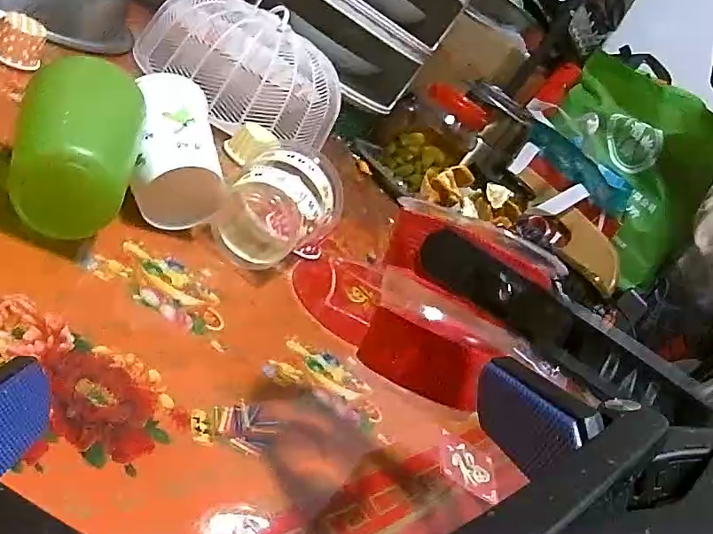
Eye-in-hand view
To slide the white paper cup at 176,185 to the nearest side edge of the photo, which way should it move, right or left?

Left.

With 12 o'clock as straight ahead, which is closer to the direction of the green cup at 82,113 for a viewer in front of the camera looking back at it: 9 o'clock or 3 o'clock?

3 o'clock.

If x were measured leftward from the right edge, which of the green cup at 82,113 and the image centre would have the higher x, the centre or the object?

The object.

